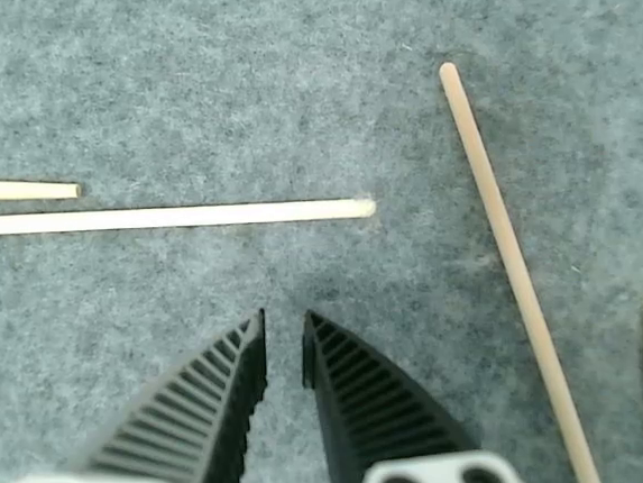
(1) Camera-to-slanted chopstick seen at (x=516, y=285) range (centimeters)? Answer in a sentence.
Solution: It's roughly 18.0 cm from the lens.
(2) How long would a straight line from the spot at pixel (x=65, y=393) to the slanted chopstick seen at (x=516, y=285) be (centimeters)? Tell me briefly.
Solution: Just about 16.2 cm.
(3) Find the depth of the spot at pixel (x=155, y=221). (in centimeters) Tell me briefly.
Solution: About 18.0 cm.
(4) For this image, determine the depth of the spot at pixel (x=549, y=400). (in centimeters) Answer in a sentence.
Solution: The depth is 18.0 cm.
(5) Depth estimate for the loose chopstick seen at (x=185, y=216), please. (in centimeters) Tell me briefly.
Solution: Maybe 18.0 cm.
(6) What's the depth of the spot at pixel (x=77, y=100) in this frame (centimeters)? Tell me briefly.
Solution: Roughly 18.6 cm.
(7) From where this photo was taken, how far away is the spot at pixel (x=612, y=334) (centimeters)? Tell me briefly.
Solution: 18.1 cm.
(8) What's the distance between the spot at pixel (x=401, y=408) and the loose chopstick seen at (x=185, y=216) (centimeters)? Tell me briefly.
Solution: 11.4 cm
